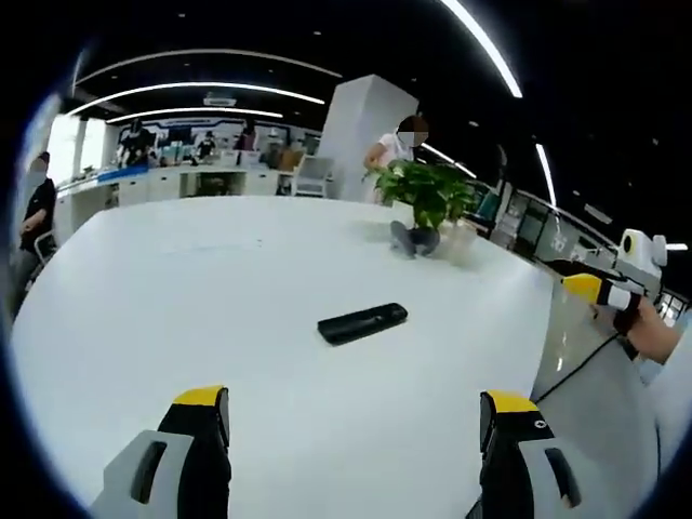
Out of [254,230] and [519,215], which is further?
[519,215]

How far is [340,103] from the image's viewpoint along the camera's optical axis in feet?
8.80

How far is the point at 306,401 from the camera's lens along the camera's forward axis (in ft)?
0.66

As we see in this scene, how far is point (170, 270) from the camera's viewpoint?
311mm

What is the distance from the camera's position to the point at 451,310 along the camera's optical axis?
431mm

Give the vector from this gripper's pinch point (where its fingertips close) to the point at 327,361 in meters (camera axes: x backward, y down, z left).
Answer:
(-0.131, 0.046, 0.034)

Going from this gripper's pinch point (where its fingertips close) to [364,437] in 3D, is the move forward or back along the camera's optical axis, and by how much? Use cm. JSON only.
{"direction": "forward", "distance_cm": 5.5}

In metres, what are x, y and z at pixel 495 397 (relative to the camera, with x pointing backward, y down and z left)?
(-0.083, 0.056, -0.065)

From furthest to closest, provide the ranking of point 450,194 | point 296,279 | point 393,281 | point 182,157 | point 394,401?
point 182,157 > point 450,194 > point 393,281 > point 296,279 > point 394,401

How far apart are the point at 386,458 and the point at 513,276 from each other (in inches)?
36.79

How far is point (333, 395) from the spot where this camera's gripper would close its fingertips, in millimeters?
118

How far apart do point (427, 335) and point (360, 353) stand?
125 millimetres

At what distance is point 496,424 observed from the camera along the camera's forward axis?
63mm

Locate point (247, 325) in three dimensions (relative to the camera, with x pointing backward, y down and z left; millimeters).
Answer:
(-268, 60, 145)

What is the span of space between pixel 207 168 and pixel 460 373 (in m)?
3.00

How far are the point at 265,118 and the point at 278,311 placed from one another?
6.30 m

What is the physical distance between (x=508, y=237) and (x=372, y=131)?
454.3 cm

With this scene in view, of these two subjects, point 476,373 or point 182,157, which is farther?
point 182,157

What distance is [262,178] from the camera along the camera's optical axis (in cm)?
222.8

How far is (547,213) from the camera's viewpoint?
4.36m

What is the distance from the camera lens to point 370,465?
0.15m

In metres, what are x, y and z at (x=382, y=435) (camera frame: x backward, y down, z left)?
(-0.184, 0.151, -0.023)

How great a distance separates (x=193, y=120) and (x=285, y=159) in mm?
3497

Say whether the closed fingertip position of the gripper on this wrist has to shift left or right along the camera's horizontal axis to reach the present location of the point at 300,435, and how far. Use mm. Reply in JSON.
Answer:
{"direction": "left", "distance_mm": 50}

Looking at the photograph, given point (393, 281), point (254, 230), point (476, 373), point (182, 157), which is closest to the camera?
point (476, 373)

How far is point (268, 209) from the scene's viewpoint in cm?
77.5

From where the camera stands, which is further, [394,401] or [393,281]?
[393,281]
